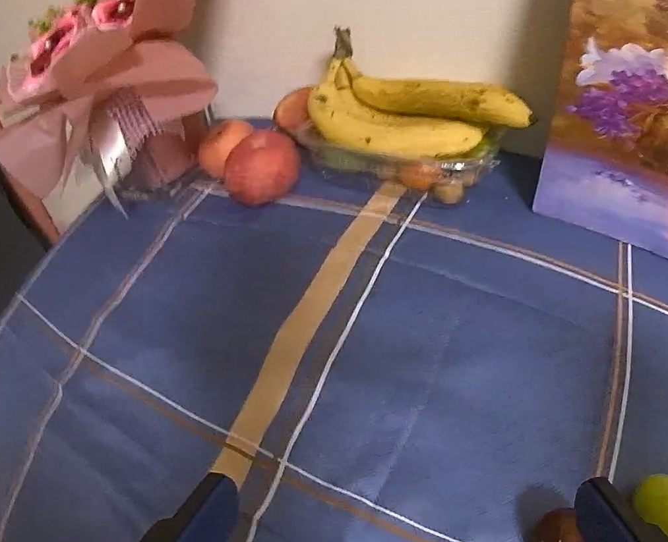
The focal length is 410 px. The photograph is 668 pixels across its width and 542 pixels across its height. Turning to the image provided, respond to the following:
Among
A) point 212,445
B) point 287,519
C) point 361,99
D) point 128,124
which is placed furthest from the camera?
point 361,99

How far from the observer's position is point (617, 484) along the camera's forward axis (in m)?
0.174

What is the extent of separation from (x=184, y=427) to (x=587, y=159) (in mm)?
378

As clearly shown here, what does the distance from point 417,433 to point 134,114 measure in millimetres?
357

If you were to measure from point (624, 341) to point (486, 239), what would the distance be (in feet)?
0.458

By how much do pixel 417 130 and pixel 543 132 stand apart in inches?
6.12

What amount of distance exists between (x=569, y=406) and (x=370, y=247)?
195 mm

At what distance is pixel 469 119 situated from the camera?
0.332 m

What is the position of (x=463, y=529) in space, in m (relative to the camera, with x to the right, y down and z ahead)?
(0.069, 0.142, 0.182)

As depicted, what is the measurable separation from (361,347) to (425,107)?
226 millimetres

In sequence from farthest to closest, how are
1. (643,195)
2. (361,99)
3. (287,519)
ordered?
(361,99)
(643,195)
(287,519)

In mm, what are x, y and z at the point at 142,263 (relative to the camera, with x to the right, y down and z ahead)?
(-195, -16, 382)

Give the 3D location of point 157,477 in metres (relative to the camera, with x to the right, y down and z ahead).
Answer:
(-0.127, 0.131, 0.233)

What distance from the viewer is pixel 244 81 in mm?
496

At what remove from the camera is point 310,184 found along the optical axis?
16.22 inches

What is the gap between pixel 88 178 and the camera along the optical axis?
0.495 m

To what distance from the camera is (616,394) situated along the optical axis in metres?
0.211

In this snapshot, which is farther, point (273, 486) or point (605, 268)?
point (605, 268)

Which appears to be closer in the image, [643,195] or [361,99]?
[643,195]

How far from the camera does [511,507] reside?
0.602ft

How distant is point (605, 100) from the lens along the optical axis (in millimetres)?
253

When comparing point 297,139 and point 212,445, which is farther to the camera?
point 297,139

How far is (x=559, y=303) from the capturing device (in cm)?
26.7
